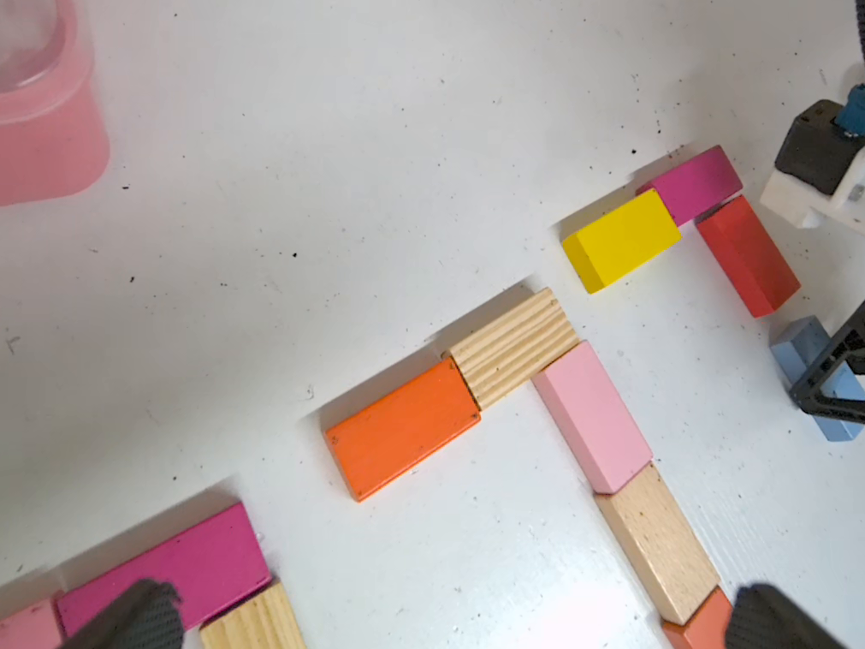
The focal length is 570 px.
### is the magenta block at pixel (212, 563) left of the jaws
Write 1 for yes and 0 for no.
1

### How far does the hand have to reach forward to get level with the pink block at pixel (577, 389)? (in mm) Roughly is fine. Tell me briefly.
About 151 millimetres, forward only.

### Hey, is the yellow block at pixel (623, 239) within 350 millimetres of your fingertips right now? Write 1 for yes and 0 for no.
1

### How much reach is still needed along the approach axis to get level with the magenta block at pixel (212, 563)? (in mm) Roughly is fine. Tell me briefly.
Looks like 74 millimetres.

### left or right of the jaws: the pink block at pixel (577, 389)
Tell me briefly.
Easy: right.

